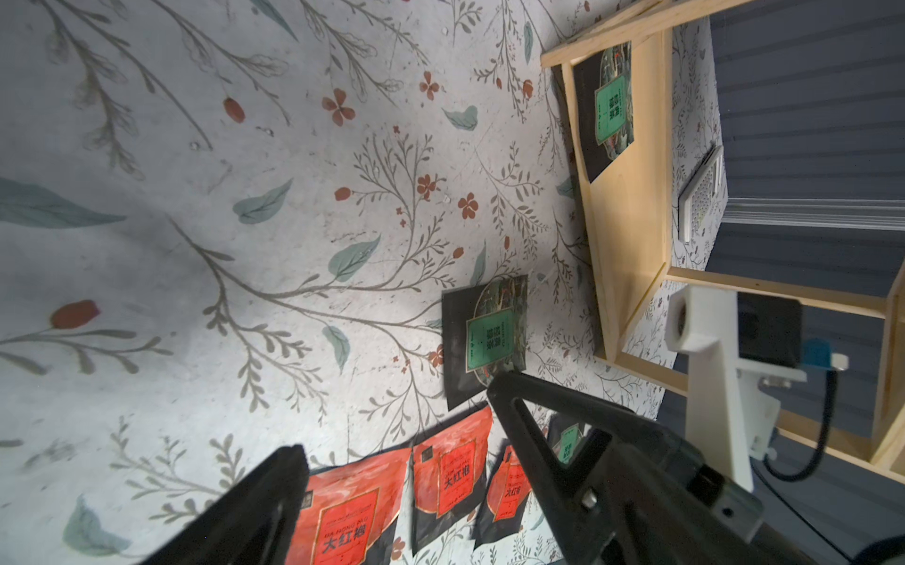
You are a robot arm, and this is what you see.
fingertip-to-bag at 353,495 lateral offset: Left 2.2 inches
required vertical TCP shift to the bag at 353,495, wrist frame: Down 3.9 inches
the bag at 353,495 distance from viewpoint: 7.3 inches
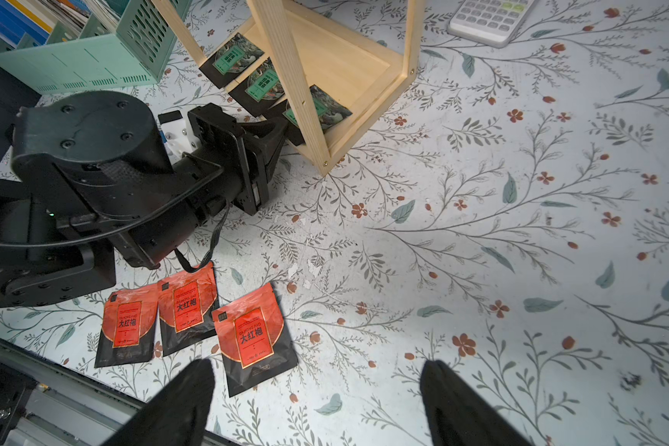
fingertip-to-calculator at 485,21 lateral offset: Right 8.6 inches
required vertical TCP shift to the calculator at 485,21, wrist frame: Up 6.3 inches
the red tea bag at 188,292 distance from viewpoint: 12.8 inches
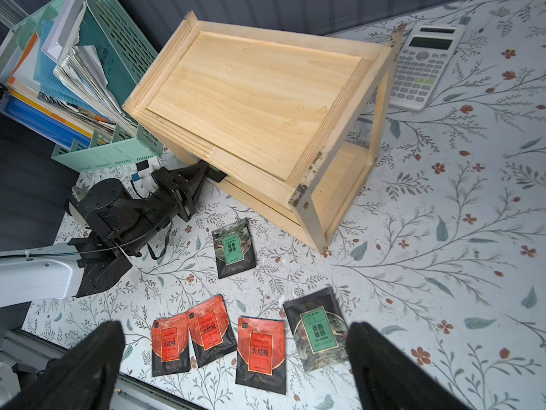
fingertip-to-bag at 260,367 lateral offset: Right 1.3 inches
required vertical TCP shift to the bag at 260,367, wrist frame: Down 11.7 inches
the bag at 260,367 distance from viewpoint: 14.6 inches
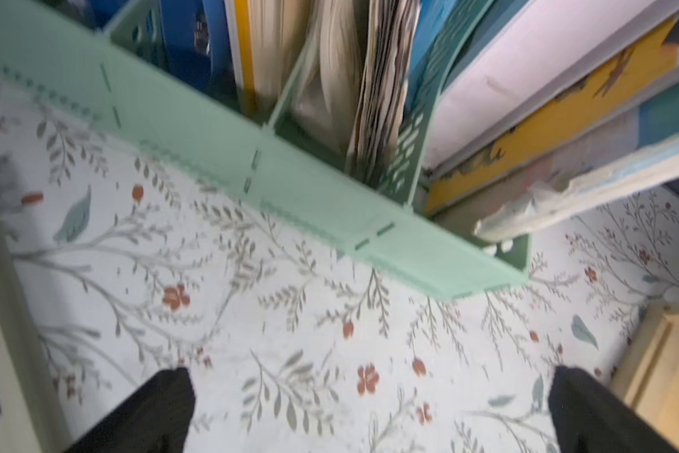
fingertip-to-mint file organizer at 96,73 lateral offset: Left 5.1 inches
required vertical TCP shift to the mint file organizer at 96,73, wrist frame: Up 1.7 inches
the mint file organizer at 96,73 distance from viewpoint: 7.2 inches
